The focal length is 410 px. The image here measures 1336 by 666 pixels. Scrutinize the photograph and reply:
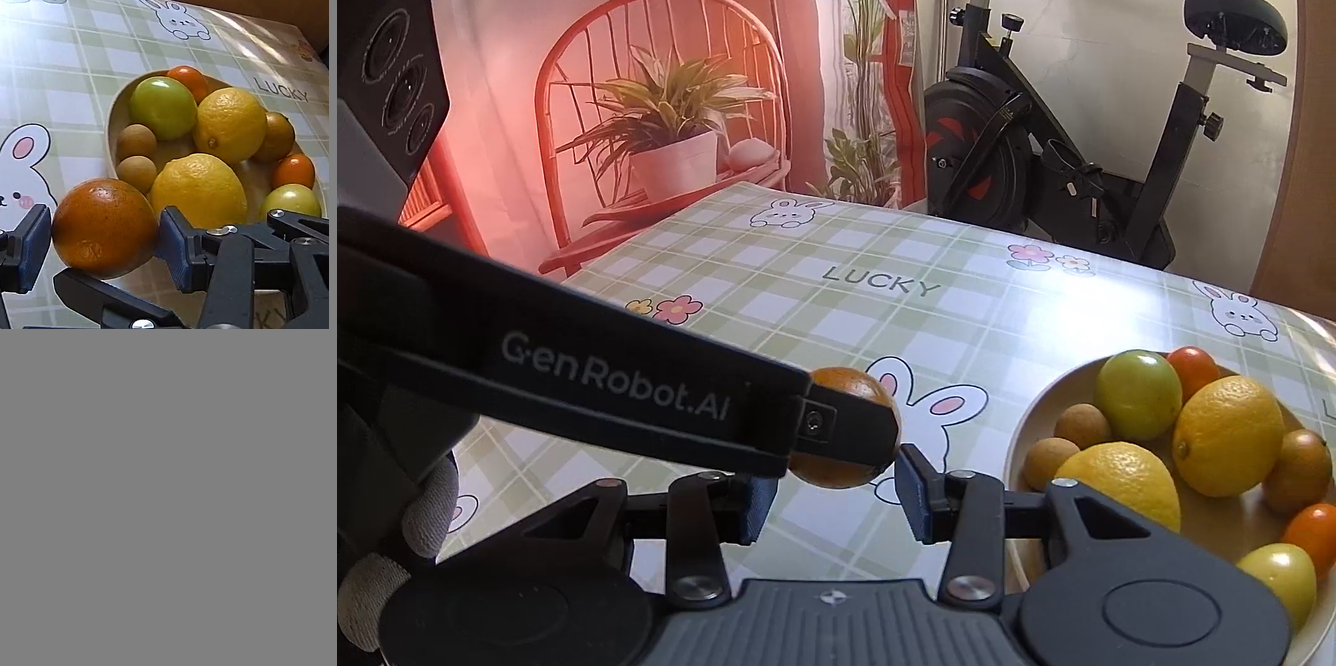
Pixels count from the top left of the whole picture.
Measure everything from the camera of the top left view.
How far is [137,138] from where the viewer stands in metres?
0.262

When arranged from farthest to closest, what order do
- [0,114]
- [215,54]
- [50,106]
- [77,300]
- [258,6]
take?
[258,6] → [215,54] → [50,106] → [0,114] → [77,300]

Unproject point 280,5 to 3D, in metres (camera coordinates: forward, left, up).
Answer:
(0.624, -0.201, 0.257)

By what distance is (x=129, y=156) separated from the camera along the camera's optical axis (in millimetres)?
261

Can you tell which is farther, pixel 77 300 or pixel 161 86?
pixel 161 86

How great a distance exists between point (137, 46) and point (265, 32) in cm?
26.0

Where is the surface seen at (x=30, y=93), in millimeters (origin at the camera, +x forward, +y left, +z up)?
(276, 95, 50)

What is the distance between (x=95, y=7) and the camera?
38.6 centimetres

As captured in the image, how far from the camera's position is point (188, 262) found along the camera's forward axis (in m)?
0.111

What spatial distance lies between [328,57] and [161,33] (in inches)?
15.81

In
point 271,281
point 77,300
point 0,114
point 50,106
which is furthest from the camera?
point 50,106

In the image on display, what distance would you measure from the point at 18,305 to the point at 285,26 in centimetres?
59.1

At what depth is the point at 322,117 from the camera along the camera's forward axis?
0.468 metres

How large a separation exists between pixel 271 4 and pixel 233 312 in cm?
64.5

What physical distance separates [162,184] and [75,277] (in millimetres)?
110

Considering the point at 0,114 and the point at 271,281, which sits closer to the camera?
the point at 271,281

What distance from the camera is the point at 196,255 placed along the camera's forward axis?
0.112m

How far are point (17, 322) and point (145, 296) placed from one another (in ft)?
0.247

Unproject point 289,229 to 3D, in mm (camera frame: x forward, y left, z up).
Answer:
(155, -50, -26)

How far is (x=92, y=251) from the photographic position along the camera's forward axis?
0.435ft

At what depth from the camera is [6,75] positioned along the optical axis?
275 mm

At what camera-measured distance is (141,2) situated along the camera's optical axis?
1.436 ft
